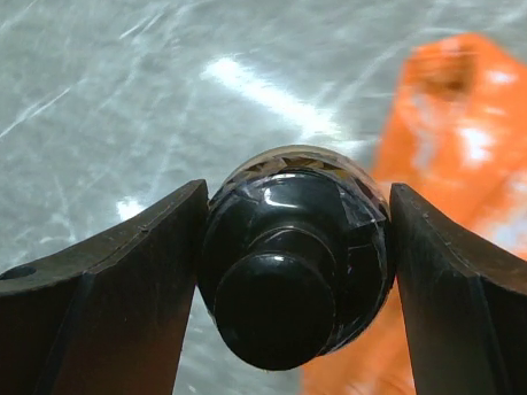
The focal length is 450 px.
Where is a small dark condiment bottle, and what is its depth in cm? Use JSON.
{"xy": [295, 261], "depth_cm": 10.0}
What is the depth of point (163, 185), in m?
0.299
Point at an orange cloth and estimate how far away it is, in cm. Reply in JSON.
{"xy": [511, 163], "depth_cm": 23.8}
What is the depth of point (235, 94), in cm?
30.3
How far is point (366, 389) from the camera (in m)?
0.226
